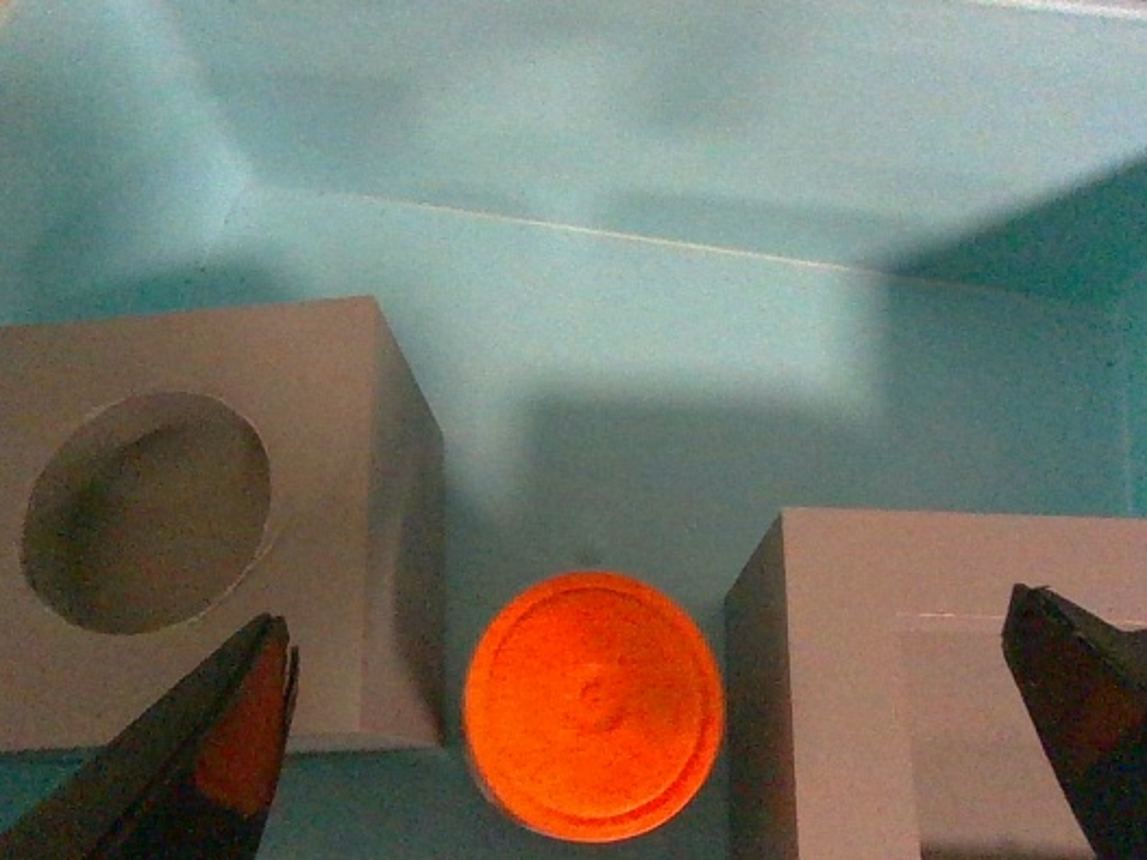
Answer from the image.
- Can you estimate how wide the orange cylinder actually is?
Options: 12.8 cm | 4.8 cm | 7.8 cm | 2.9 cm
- 4.8 cm
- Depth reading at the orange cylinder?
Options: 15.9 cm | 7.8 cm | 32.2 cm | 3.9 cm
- 15.9 cm
